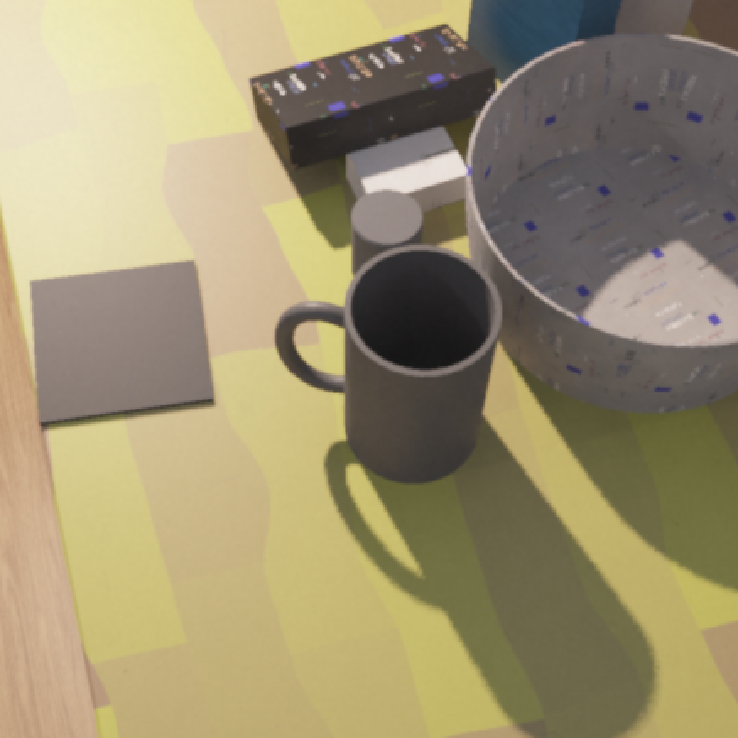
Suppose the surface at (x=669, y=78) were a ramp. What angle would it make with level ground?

~83 deg

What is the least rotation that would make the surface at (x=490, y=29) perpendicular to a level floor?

~0 deg

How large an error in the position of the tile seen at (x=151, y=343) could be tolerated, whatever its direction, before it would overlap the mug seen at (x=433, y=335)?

~0.052 meters

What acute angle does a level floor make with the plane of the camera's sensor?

~32 deg

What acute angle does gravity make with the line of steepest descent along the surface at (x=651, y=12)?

~0 deg

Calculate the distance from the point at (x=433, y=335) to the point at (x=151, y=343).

~0.159 meters

